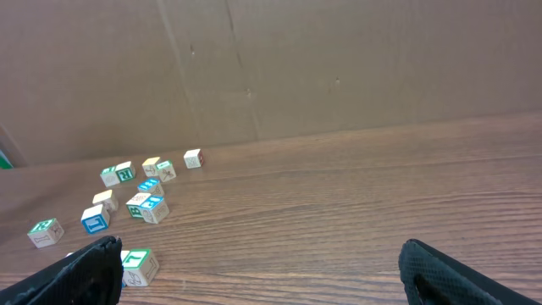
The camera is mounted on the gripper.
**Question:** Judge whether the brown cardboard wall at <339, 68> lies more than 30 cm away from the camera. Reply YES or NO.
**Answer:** YES

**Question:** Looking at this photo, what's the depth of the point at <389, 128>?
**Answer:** 58 cm

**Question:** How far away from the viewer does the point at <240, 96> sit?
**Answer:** 61 cm

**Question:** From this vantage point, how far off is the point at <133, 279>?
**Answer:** 32 cm

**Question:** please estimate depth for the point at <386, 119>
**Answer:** 59 cm

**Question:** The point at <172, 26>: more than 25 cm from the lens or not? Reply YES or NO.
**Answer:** YES

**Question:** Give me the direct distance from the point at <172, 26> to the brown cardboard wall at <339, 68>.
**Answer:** 36 cm

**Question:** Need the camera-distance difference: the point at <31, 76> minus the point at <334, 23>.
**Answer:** 18 cm

